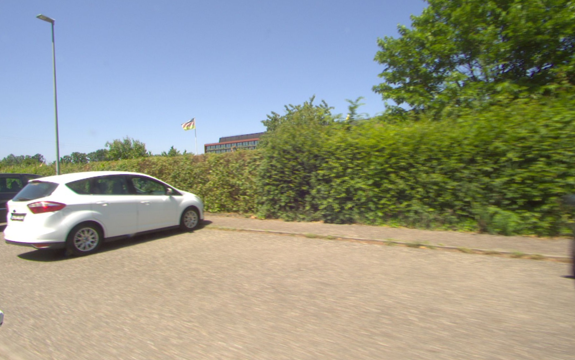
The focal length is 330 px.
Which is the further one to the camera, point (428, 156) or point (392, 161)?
point (392, 161)

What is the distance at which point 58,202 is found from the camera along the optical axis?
21.0ft

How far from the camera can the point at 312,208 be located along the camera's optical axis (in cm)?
921

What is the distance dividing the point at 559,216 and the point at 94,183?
9.25 meters

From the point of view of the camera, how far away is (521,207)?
649cm

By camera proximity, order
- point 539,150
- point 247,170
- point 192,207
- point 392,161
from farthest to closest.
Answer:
point 247,170
point 192,207
point 392,161
point 539,150

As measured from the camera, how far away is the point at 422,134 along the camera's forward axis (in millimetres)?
7747

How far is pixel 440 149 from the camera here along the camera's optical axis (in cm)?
742

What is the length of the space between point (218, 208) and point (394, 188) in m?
6.06

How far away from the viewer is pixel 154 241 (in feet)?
25.2

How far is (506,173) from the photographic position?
6605mm

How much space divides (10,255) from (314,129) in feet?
24.8

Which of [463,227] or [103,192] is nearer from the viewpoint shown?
[463,227]

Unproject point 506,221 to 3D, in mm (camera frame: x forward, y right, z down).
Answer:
(6336, 4263, 778)

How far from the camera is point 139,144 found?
62.2 feet

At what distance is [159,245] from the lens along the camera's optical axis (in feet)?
23.7

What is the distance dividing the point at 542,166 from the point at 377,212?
344 cm

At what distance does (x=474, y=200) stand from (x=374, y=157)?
2340 mm

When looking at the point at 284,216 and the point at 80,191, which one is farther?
the point at 284,216

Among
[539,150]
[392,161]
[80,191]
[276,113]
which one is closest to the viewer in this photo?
[539,150]

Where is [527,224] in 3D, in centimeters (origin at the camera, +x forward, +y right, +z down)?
(640, 472, 84)

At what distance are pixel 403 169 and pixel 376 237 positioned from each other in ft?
6.43

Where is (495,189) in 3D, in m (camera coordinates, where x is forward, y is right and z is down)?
(6.73, 4.29, 0.18)
